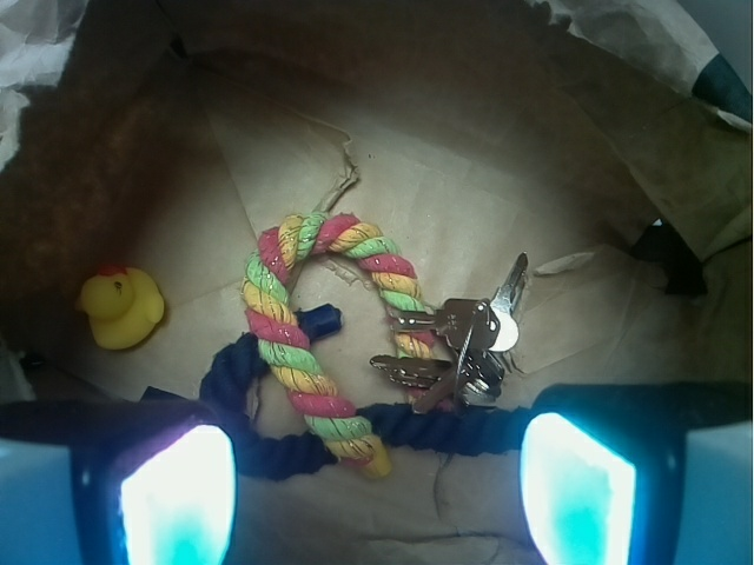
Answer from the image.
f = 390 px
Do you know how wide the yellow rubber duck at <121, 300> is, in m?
about 0.028 meters
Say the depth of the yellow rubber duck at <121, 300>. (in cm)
about 14.6 centimeters
